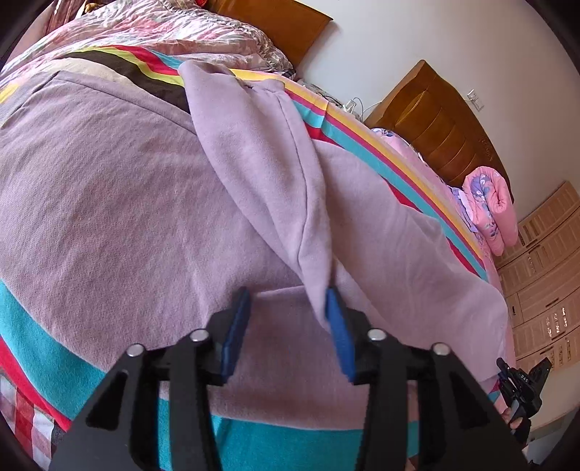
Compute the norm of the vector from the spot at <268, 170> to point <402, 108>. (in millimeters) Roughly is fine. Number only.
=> 1557
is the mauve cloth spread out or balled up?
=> It's mostly spread out, with part of it folded over and bunched up.
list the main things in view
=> A large mauve cloth on a striped bed cover, wooden headboards, a crumpled floral cover, a pink bundle, wooden cabinets and black grippers.
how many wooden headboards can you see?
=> Two
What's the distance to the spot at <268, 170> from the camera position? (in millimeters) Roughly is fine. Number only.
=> 150
